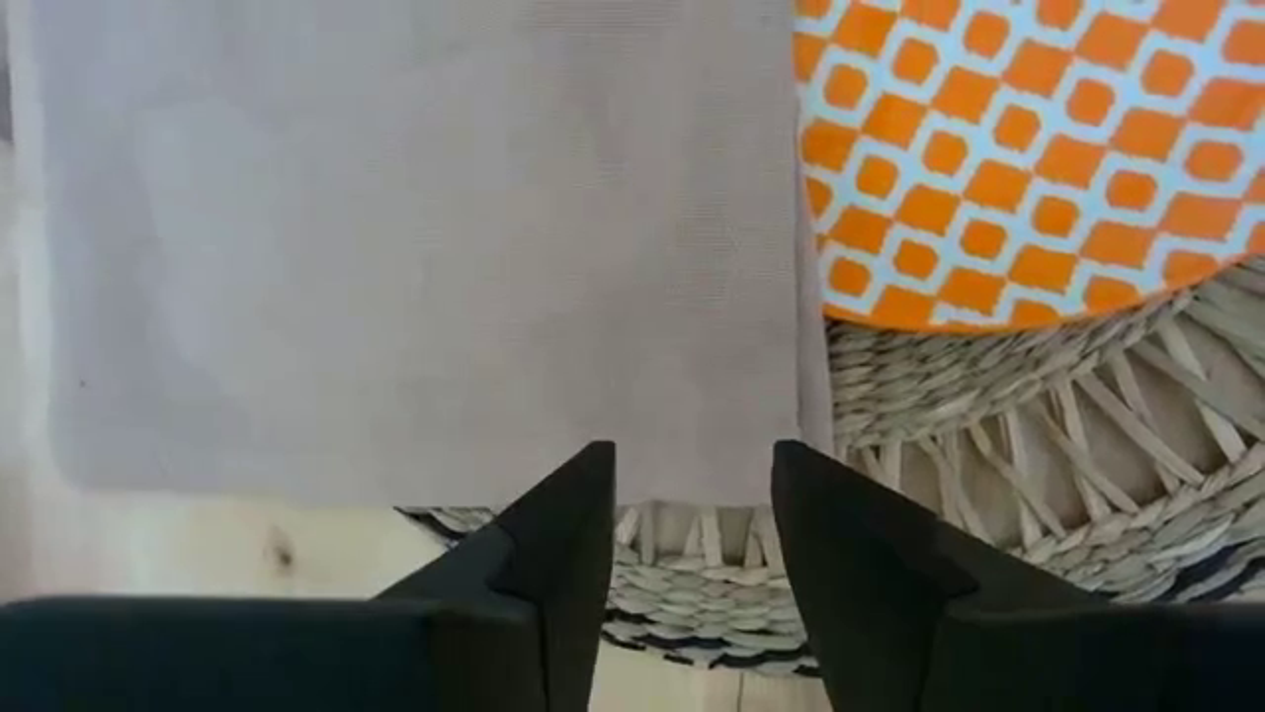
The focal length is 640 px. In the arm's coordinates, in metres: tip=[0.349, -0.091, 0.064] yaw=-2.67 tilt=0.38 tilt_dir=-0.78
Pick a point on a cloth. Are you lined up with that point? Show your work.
Cloth: at (423, 248)
Going straight down, the gripper lands at: (704, 437)
Offset right in the picture ≈ -0.080 m
Offset up in the picture ≈ 0.053 m
Picture right, in the arm's axes = (cos(yaw), sin(yaw)) = (cos(-2.67), sin(-2.67)) = (-0.891, -0.454)
Picture up, in the arm's axes = (-sin(yaw), cos(yaw)) = (0.454, -0.891)
Move = offset right × picture right + offset up × picture up = -0.080 × (-0.891, -0.454) + 0.053 × (0.454, -0.891) = (0.095, -0.011) m
Target = tip + move = (0.349, -0.091) + (0.095, -0.011) = (0.444, -0.102) m
Distance to move = √(0.095² + (-0.011)²) = 0.096 m
Lined up (within 0.02 m)? 0.096 ≥ 0.02, so no
